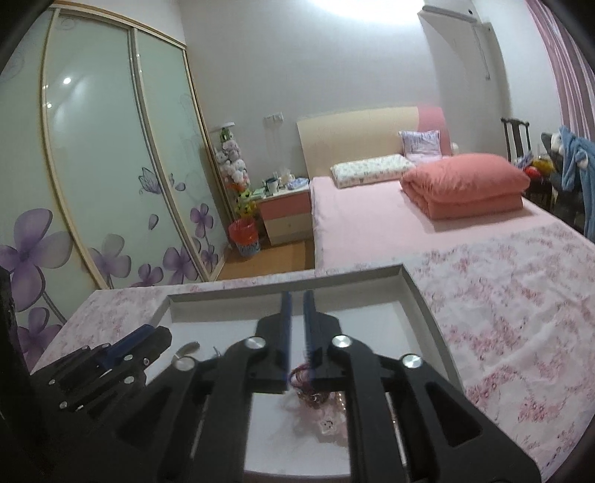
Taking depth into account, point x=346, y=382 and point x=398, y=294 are 0.204 m apart.
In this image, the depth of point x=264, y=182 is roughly 2.158 m.
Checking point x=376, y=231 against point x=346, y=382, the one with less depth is point x=346, y=382.
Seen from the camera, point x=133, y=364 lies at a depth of 0.094 m.
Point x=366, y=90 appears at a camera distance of 1.716 m.
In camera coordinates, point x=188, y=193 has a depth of 1.617 m.
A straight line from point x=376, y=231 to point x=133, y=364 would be 1.049 m long.
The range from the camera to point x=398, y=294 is 0.241 m.
